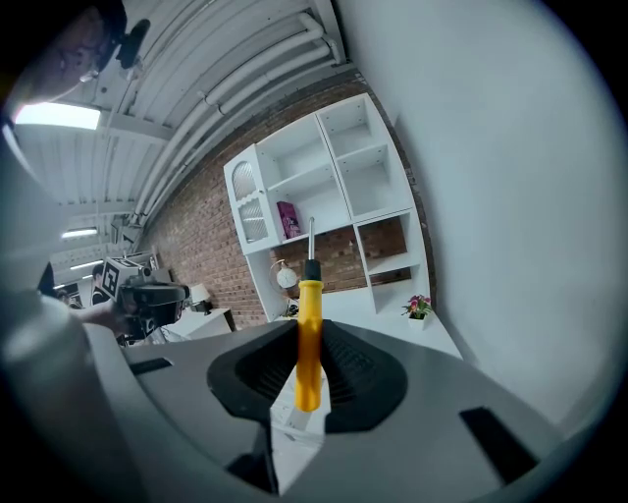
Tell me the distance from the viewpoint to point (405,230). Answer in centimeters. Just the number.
76.2

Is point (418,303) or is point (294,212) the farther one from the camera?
point (294,212)

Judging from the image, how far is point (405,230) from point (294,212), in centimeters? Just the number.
72.8

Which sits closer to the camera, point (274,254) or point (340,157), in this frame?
point (340,157)

